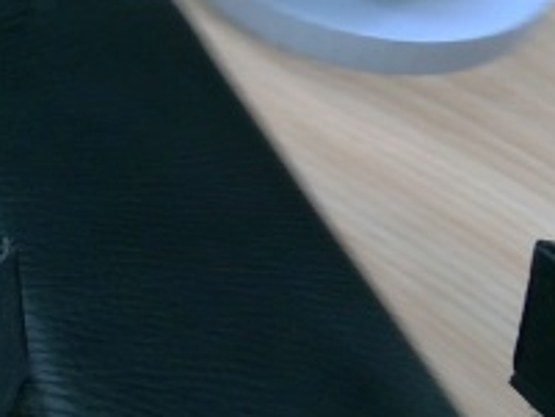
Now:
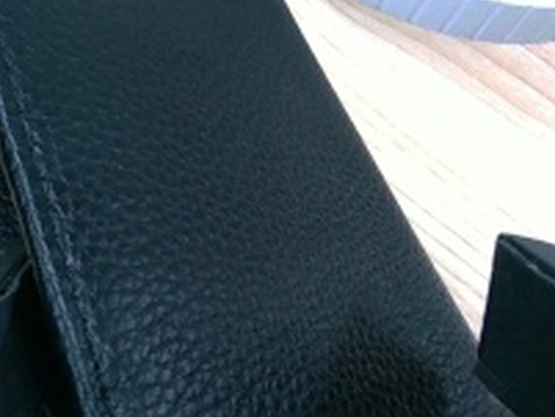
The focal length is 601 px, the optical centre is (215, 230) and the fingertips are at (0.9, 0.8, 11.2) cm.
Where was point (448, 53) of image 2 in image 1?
[374, 87]
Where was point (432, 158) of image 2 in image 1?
[362, 169]
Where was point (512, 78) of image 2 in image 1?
[431, 102]
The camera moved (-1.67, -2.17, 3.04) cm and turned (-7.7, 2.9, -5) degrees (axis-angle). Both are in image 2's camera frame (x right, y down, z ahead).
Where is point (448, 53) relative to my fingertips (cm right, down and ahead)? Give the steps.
Same point in image 1: (374, 87)
Lens distortion: small
Without the rotation = (374, 87) rotated by (7.7, -2.9, 5) degrees = (363, 15)
Disparity in x = 363 − 448 = -85 px
Pixels from centre = 363 − 215 = 148 px
Depth = (focal length × move right − pixels from centre × move ahead) / disparity = (601 × (-1.67) − 148 × 3.04) / (-85) = (-1003.67 − 449.92) / (-85) = -1453.59 / (-85) = 17.1 cm
Right of the camera = (x − centre x) × depth / focal length = (448 − 215) × 17.1 / 601 = 6.6 cm
Down from the camera = (y − centre y) × depth / focal length = (53 − 230) × 17.1 / 601 = -5.0 cm
From the fingertips = (right, down, depth) − fingertips = (6.6, -5.0, 17.1) − (0.9, 0.8, 11.2) = (5.7, -5.8, 5.9) cm
Between the fingers? no
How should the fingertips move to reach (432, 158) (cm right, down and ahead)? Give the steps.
Same point in image 1: (362, 169)
Lens distortion: small
Without the rotation = (362, 169) rotated by (7.7, -2.9, 5) degrees = (341, 99)
Disparity in x = 341 − 432 = -91 px
Pixels from centre = 341 − 215 = 126 px
Depth = (focal length × move right − pixels from centre × move ahead) / disparity = (601 × (-1.67) − 126 × 3.04) / (-91) = (-1003.67 − 383.04) / (-91) = -1386.71 / (-91) = 15.2 cm
Right of the camera = (x − centre x) × depth / focal length = (432 − 215) × 15.2 / 601 = 5.5 cm
Down from the camera = (y − centre y) × depth / focal length = (158 − 230) × 15.2 / 601 = -1.8 cm
From the fingertips = (right, down, depth) − fingertips = (5.5, -1.8, 15.2) − (0.9, 0.8, 11.2) = (4.6, -2.6, 4.0) cm
Between the fingers? no
